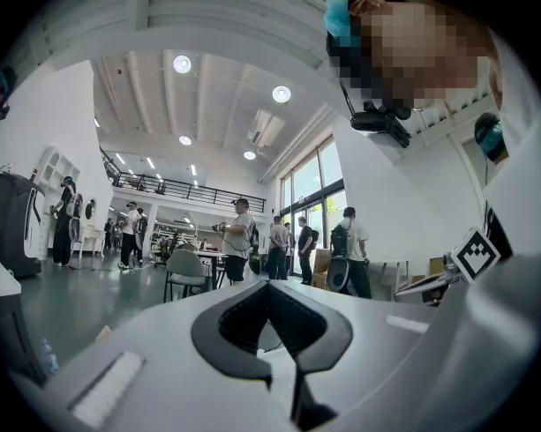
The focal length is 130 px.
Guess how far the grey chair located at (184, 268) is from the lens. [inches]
48.5
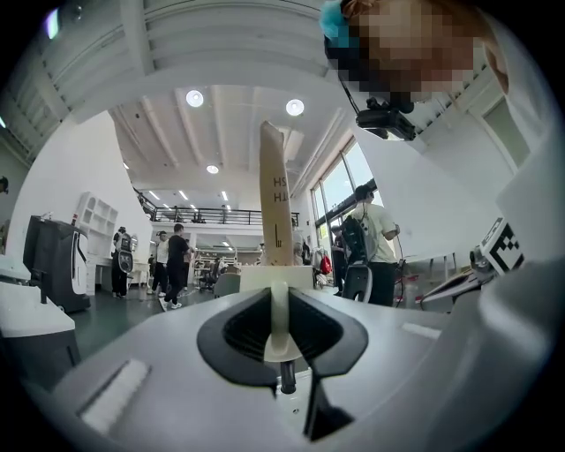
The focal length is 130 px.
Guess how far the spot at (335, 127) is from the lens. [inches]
154.3
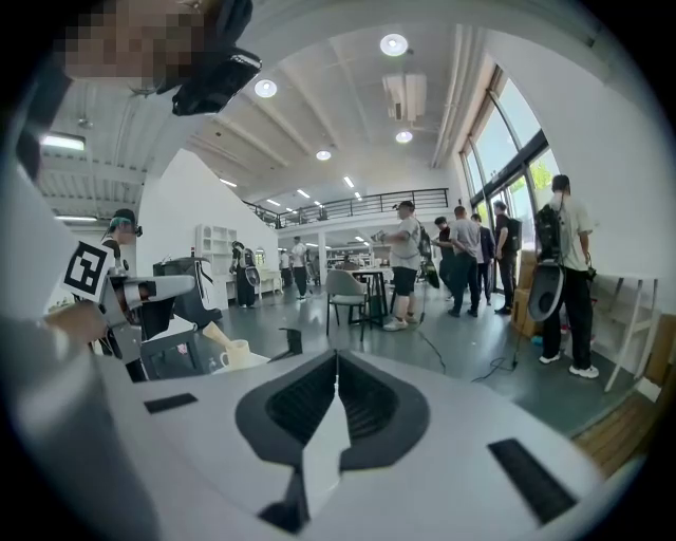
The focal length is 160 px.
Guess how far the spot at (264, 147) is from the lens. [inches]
213.5
